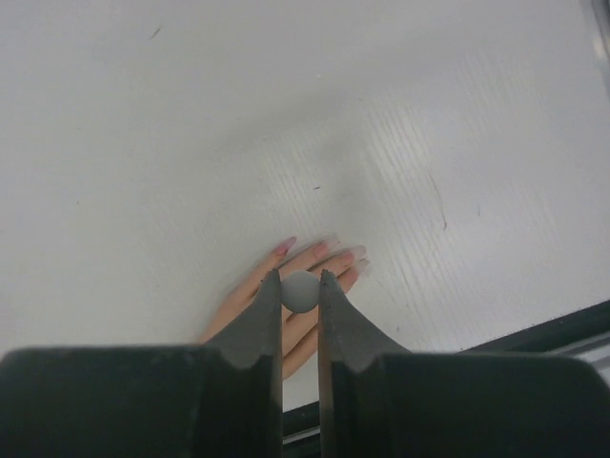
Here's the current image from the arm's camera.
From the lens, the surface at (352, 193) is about 11.8 in away.
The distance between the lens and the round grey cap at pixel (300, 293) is 5.3 in.
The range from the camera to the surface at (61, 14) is 11.6 in.
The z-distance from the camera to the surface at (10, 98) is 12.4 in.
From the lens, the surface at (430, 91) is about 10.9 in away.
